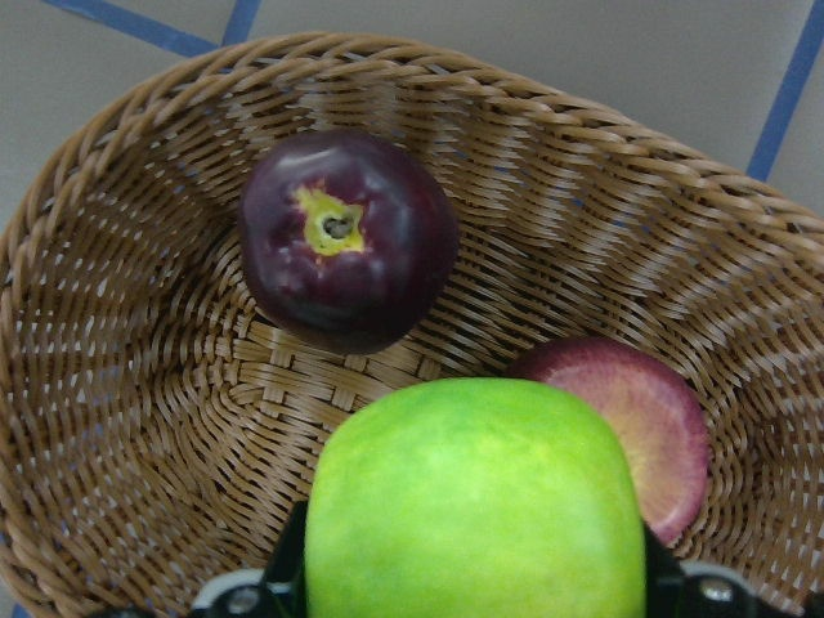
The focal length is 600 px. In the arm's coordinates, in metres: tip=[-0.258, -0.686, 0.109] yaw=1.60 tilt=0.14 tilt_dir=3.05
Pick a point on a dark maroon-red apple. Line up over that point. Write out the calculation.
Dark maroon-red apple: at (348, 225)
Going straight down, the gripper lands at: (458, 524)
Offset right in the picture ≈ -0.029 m
Offset up in the picture ≈ 0.083 m
Picture right, in the arm's axes = (cos(yaw), sin(yaw)) = (cos(1.60), sin(1.60)) = (-0.029, 1.000)
Picture up, in the arm's axes = (-sin(yaw), cos(yaw)) = (-1.000, -0.029)
Move = offset right * picture right + offset up * picture up = -0.029 * (-0.029, 1.000) + 0.083 * (-1.000, -0.029) = (-0.082, -0.031) m
Goal = tip + move = (-0.258, -0.686) + (-0.082, -0.031) = (-0.340, -0.717) m
Length of the move = sqrt((-0.082)^2 + (-0.031)^2) = 0.088 m
Lined up already (within 0.02 m)? 0.088 >= 0.02, so no
